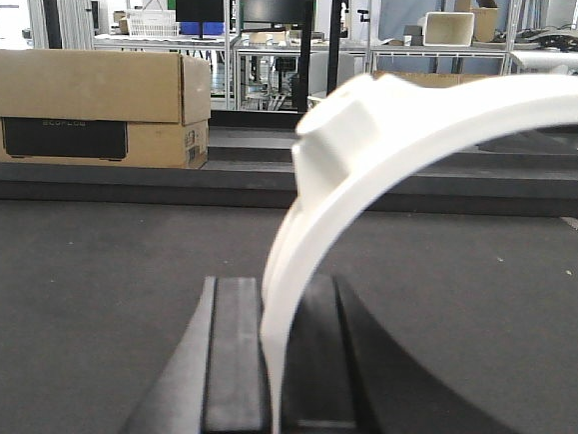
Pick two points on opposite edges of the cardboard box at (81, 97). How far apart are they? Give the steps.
Actual size ≈ 21.3 cm
Endpoints: (79, 163), (83, 51)
Apparent size = √((83 − 79)² + (163 − 51)²) = 112 px
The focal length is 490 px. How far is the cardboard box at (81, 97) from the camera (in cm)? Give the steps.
Distance = focal length × actual size ÷ apparent size = 490 × 21.3 ÷ 112 = 93.2 cm
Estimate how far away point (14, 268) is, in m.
0.738
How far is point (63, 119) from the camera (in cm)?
94.1
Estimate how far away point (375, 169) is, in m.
0.082
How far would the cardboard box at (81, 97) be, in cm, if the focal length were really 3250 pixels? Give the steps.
Distance = focal length × actual size ÷ apparent size = 3250 × 21.3 ÷ 112 = 618.1 cm
